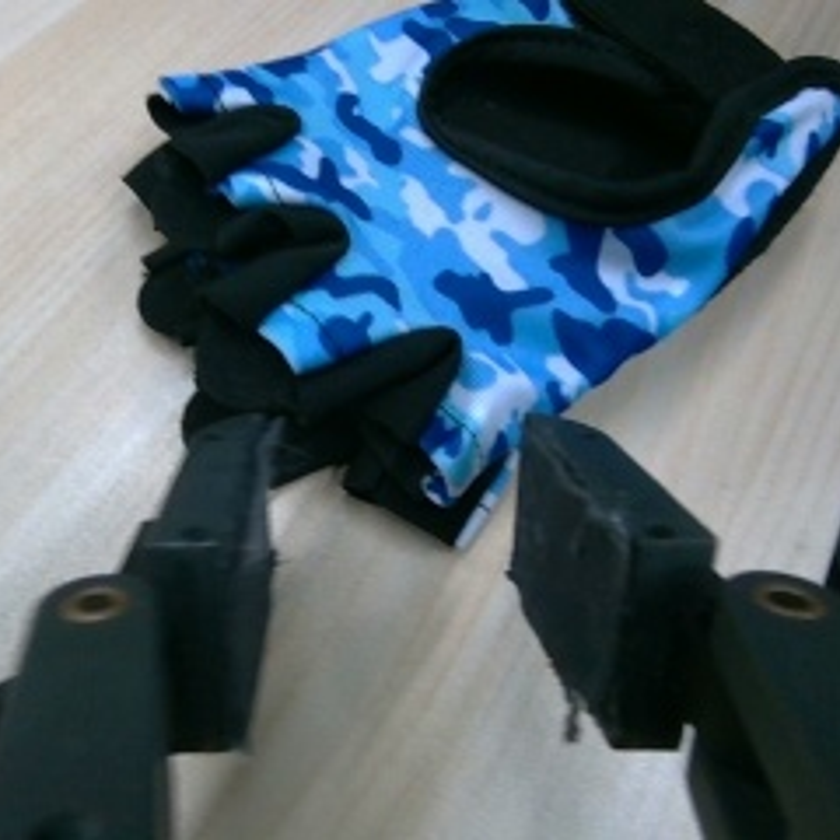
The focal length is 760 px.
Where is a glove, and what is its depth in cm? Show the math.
Pixel: (456, 197)
Edges: (323, 51), (628, 360)
Apparent span = √((628 - 323)² + (360 - 51)²) = 434 px
True span ≈ 8.0 cm
Depth = focal length × true span / apparent span = 760 × 8.0 / 434 = 14.0 cm
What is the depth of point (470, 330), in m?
0.122
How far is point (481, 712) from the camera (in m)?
0.114
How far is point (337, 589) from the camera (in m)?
0.120
